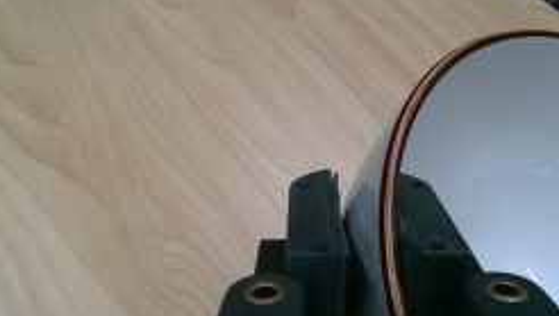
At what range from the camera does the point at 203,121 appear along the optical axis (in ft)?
0.918

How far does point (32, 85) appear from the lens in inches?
11.57

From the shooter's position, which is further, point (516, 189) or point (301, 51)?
point (301, 51)

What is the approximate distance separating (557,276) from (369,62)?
190 mm

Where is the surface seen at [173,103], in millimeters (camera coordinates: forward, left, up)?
(288, 59, 31)

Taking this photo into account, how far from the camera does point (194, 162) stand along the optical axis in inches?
10.33

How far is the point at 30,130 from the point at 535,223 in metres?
0.248

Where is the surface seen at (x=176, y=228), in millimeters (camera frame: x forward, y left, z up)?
(238, 48, -34)

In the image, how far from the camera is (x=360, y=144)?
0.895 feet

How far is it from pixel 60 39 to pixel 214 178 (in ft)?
0.478

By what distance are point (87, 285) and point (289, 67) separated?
17.0cm

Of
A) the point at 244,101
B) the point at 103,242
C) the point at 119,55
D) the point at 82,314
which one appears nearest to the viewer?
the point at 82,314

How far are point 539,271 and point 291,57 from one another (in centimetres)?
20.2

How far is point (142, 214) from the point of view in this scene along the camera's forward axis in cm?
24.2

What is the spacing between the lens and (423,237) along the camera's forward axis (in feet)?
0.247

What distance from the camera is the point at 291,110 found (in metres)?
0.288

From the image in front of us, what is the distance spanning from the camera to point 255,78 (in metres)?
0.303

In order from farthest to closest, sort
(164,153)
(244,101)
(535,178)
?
1. (244,101)
2. (164,153)
3. (535,178)

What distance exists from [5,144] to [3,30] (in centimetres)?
9.6

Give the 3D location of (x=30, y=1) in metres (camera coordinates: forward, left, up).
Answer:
(0.342, 0.163, 0.103)

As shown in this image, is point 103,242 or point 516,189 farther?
point 103,242

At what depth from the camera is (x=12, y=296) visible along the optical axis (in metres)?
0.216
